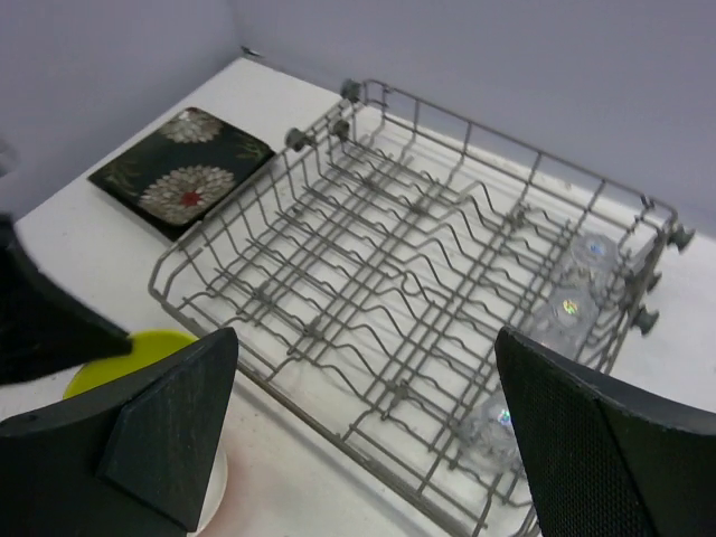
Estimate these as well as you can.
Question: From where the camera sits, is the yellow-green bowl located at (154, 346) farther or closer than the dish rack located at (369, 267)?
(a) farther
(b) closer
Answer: (b)

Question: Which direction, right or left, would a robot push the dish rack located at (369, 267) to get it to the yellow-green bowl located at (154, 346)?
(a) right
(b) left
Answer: (b)

